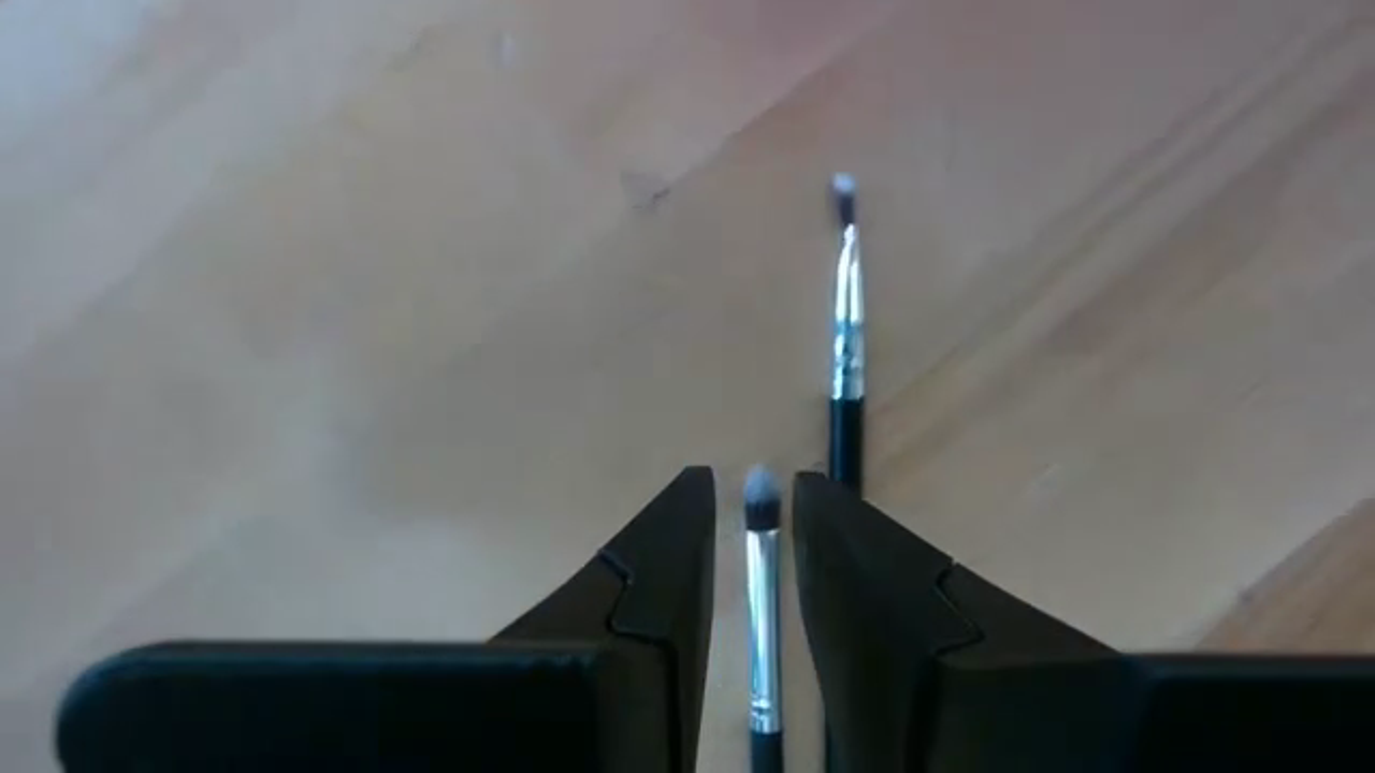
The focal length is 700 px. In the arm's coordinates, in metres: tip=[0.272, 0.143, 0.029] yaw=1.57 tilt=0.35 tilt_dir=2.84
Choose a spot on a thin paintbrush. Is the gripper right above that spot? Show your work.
Thin paintbrush: pixel (757, 613)
Where the gripper would land: (733, 491)
Offset right in the image ≈ 0.005 m
Offset up in the image ≈ -0.024 m
Image right, in the arm's axes = (cos(yaw), sin(yaw)) = (cos(1.57), sin(1.57)) = (0.001, 1.000)
Image up, in the arm's axes = (-sin(yaw), cos(yaw)) = (-1.000, 0.001)
Move = offset right * image right + offset up * image up = 0.005 * (0.001, 1.000) + (-0.024) * (-1.000, 0.001) = (0.024, 0.005) m
Target = tip + move = (0.272, 0.143) + (0.024, 0.005) = (0.296, 0.148) m
Length of the move = sqrt(0.024^2 + 0.005^2) = 0.025 m
Lined up (within 0.02 m)? 0.025 >= 0.02, so no
